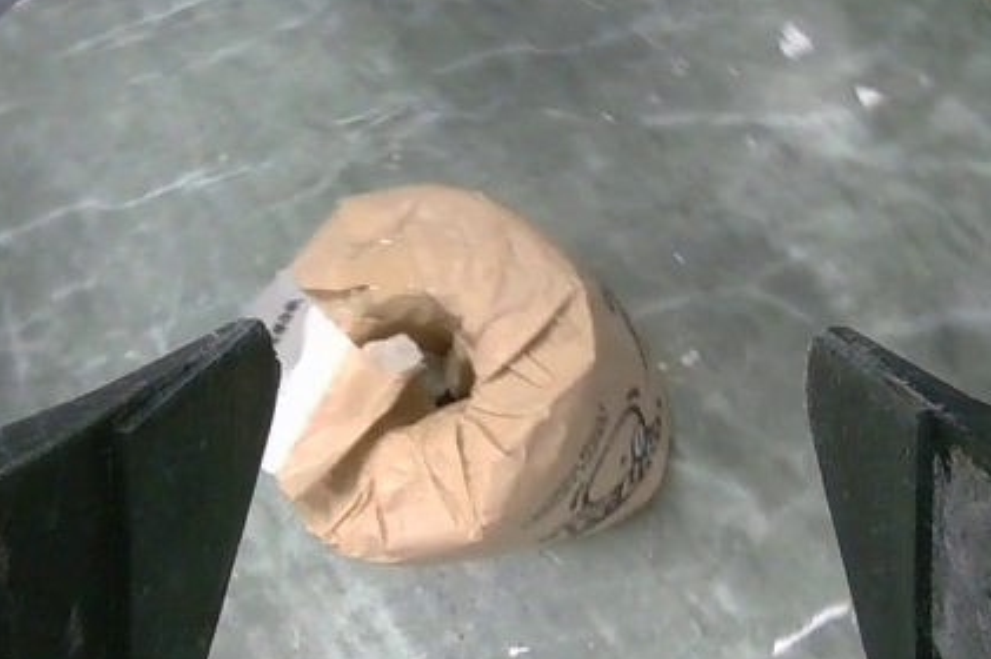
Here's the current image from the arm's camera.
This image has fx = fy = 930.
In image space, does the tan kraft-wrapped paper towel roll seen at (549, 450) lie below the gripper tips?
yes
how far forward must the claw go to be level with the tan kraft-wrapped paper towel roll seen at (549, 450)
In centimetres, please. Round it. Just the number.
3
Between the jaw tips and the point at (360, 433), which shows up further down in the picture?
the point at (360, 433)
